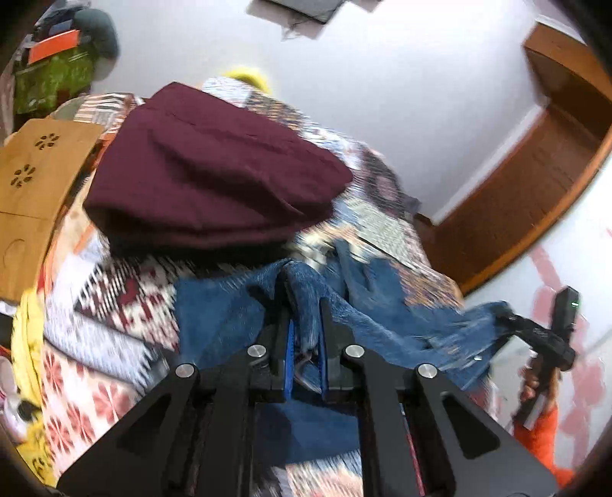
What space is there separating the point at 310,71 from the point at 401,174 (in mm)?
1117

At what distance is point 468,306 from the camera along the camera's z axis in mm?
1202

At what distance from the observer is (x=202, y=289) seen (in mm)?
237

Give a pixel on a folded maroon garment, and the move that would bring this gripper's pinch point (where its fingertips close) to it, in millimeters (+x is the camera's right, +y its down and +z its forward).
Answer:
(214, 180), offset (-76, -90, 50)

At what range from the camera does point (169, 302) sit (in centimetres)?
21.5

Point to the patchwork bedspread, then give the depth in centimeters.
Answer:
[115, 306], 16.8 centimeters

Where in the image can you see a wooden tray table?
(34, 191)

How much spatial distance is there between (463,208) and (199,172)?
238.6 cm

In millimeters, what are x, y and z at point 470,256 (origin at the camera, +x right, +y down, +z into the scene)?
(1455, 93, 1727)

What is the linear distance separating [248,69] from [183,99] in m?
1.097

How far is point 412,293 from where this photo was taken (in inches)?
19.39

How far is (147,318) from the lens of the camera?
18.9 centimetres

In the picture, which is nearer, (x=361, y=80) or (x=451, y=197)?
(x=361, y=80)

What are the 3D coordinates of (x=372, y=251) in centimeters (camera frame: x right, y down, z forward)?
(13.1, 1.1, 45.8)

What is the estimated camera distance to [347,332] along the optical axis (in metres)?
0.090

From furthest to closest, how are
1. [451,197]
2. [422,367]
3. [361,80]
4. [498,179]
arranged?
1. [451,197]
2. [498,179]
3. [361,80]
4. [422,367]

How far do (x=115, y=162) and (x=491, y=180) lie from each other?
2.452m

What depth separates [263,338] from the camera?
0.085 metres

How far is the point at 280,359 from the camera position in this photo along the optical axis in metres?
0.072

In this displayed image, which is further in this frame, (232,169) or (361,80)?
(361,80)
